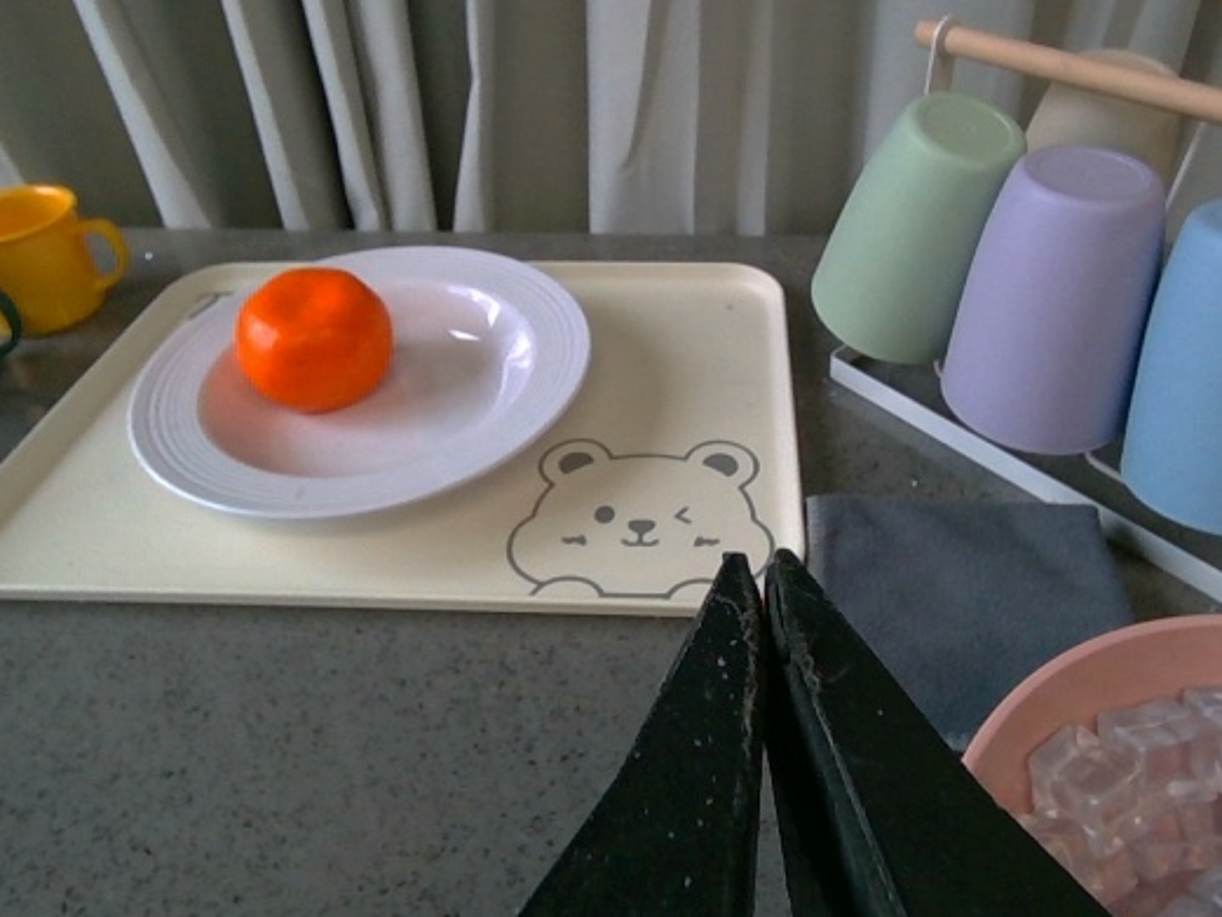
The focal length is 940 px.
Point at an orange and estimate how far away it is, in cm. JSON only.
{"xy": [313, 329], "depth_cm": 44.5}
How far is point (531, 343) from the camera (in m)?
0.484
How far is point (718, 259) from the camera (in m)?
0.616
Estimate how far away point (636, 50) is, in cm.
54.5
